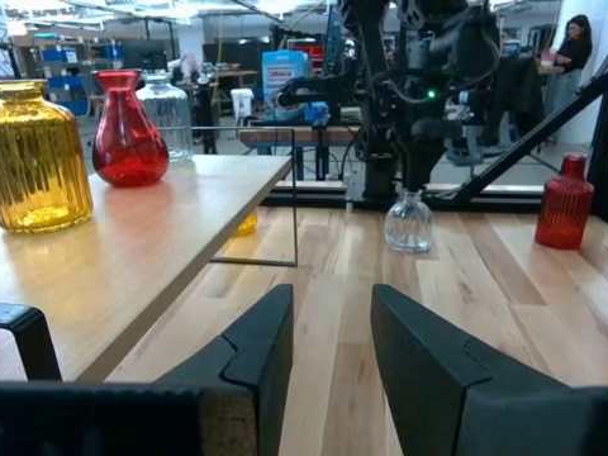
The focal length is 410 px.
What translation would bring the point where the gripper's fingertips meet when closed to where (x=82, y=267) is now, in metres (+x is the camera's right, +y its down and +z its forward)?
(-0.131, 0.002, 0.113)

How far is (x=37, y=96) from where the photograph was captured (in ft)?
0.84

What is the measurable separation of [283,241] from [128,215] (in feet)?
1.12

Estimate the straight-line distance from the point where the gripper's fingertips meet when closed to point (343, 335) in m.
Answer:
0.31

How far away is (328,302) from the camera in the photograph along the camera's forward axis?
459 mm

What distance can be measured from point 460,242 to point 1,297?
0.56 metres

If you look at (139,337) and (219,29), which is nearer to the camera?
(139,337)

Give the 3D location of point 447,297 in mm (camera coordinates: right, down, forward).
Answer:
(162, 78, 464)

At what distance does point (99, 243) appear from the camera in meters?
0.25

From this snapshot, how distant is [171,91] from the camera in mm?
460

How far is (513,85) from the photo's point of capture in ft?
8.80

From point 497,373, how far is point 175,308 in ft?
1.43

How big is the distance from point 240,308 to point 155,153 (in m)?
0.19

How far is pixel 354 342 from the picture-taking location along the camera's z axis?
39.1 cm

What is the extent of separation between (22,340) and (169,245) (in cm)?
13.3

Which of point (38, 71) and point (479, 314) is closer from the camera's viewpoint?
point (479, 314)

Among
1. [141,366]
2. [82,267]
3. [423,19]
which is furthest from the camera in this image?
[423,19]

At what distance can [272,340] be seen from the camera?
0.07 metres

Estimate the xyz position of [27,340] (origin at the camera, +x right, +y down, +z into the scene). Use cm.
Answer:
(-8.3, 3.3, 12.0)

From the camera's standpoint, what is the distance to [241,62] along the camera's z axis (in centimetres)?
442.3

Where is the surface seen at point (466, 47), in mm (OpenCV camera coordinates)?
(183, -203, 460)

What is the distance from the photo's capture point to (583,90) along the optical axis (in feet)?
2.06

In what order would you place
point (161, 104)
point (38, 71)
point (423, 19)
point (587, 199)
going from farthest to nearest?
point (38, 71)
point (587, 199)
point (423, 19)
point (161, 104)

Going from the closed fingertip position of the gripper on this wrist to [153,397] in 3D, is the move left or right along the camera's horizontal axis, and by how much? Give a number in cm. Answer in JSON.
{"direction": "left", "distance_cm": 2.2}

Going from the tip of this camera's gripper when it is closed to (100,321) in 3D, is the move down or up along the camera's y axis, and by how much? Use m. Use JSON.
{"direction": "down", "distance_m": 0.020}

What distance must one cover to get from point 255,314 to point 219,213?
0.23 metres

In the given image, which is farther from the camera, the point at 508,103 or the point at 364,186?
the point at 508,103
